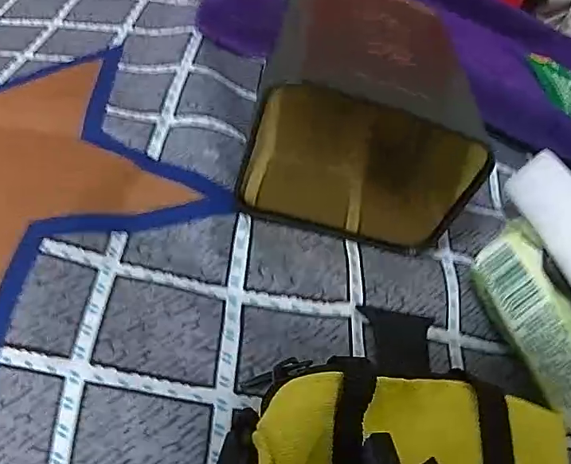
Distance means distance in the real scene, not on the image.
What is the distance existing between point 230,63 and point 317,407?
0.19 m

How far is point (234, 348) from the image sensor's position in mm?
146

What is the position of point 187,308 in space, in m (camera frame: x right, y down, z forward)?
(-0.031, 0.023, 0.151)

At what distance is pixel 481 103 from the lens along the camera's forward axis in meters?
0.27

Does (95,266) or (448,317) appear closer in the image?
(95,266)

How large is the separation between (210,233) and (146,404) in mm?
67

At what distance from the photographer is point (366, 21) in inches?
7.25

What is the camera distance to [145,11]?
0.26 meters

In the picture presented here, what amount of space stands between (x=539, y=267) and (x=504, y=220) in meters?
0.08

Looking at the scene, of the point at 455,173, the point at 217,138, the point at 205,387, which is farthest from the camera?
the point at 217,138

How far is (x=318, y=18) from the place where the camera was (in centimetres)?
17.5

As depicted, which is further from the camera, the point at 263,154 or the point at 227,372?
the point at 263,154

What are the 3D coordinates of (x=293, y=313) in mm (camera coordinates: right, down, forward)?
(3, 27, 161)

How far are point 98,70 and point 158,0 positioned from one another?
0.293ft

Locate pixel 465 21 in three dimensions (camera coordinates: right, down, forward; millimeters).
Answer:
(161, -202, 405)

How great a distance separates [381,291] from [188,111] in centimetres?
11.3

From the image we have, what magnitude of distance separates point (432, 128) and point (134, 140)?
11.5 centimetres

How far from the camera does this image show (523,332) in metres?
0.15

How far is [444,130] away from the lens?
14.9 centimetres

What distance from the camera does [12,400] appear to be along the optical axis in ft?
0.38

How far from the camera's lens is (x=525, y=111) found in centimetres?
26.4

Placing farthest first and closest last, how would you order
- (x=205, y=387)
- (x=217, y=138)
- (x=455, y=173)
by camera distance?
1. (x=217, y=138)
2. (x=455, y=173)
3. (x=205, y=387)

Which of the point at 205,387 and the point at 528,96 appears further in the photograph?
the point at 528,96
